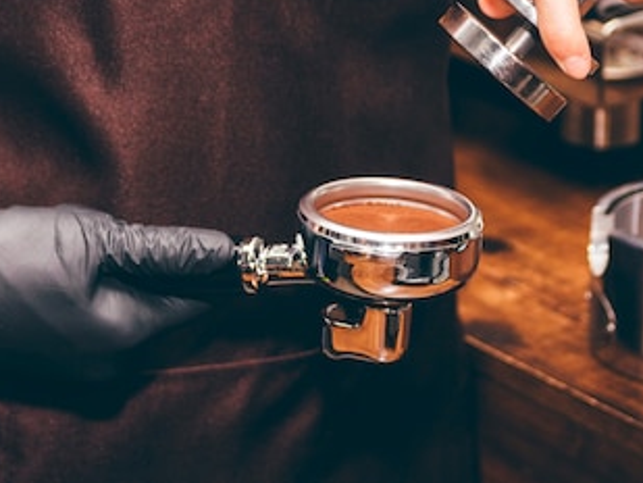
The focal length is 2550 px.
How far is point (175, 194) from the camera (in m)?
1.021
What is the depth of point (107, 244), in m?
0.967
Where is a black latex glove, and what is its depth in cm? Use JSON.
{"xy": [38, 286], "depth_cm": 96.3}
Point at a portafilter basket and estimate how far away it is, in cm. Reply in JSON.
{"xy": [371, 259], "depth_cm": 90.4}
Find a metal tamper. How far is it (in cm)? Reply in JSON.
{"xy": [523, 32], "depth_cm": 92.3}
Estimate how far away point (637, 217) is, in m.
1.171
